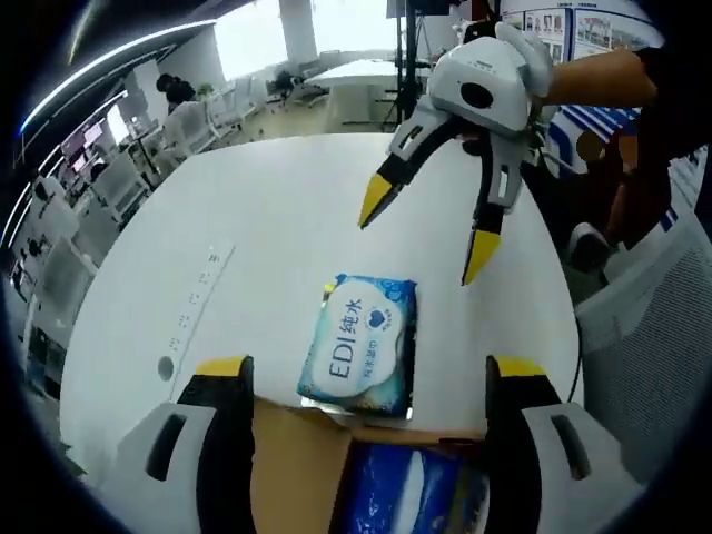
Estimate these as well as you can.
- How far off is the white table located at (278, 221) from the long white strip located at (200, 289)?
- 7 inches.
- How far off is the blue-and-white wet wipes pack located at (362, 345) from pixel (239, 73)?
- 216 inches.
- How far off is pixel (188, 274) from pixel (376, 71)?
- 83 inches.
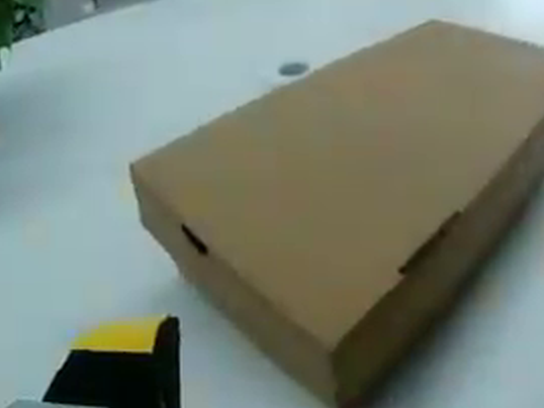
- How far off is pixel (126, 283) from the shoe box located at (358, 188)?
- 7 inches.
- How far off is pixel (328, 53) from pixel (39, 209)?
- 16 inches.
- How far off is pixel (427, 49) from pixel (233, 178)?
- 7 inches.
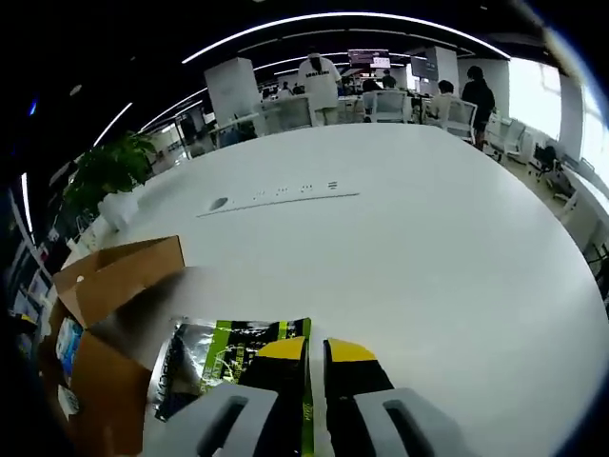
- How far off is the white table located at (428, 248) from the glossy green-and-silver pouch located at (224, 359)?
- 9 inches.
- How far off is pixel (226, 232) from pixel (338, 165)?
- 10 inches.
- How far off is pixel (193, 361) from pixel (245, 248)?
- 6 inches.
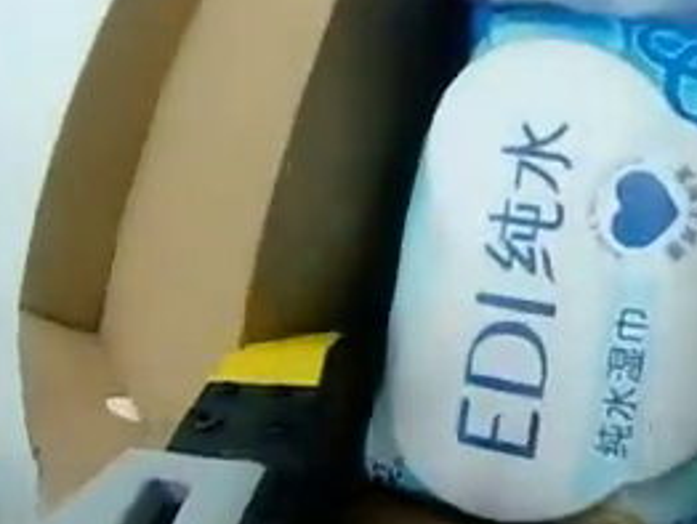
- How far off is pixel (115, 6) from the box located at (200, 150)?
- 4 inches.
- How far off is pixel (176, 3) from the wipes located at (581, 280)?
- 8 inches.
- How far off is pixel (158, 344) from pixel (461, 333)?
- 3 inches.
